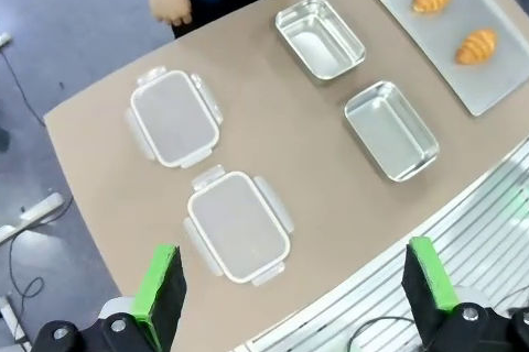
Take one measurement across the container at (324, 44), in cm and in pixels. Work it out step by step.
Actual span ~ 18.2 cm
Edges: (297, 3), (344, 73)
Span in pixels = sqrt((344 - 297)**2 + (73 - 3)**2) = 84 px
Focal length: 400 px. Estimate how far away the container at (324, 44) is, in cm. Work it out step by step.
Distance from the camera = focal length * actual span / span in pixels = 400 * 18.2 / 84 = 86.7 cm
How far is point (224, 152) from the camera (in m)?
0.752
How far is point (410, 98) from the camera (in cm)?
82.9
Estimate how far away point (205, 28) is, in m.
0.833
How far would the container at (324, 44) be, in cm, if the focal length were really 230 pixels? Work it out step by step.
Distance from the camera = focal length * actual span / span in pixels = 230 * 18.2 / 84 = 49.8 cm
